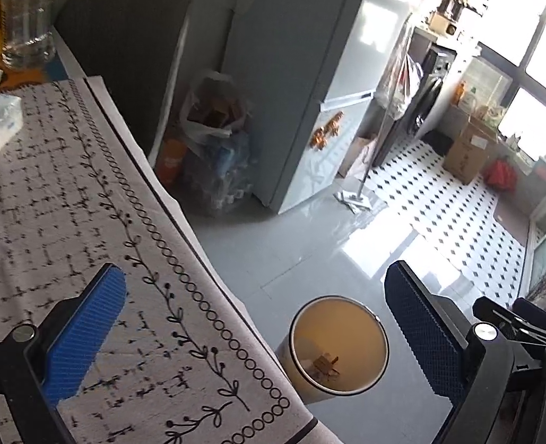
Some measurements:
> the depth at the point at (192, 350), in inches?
10.7in.
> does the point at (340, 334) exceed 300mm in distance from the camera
Yes.
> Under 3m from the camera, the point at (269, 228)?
Yes.
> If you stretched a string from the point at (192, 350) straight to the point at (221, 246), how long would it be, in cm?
101.1cm.
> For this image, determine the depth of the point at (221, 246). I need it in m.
1.273m.
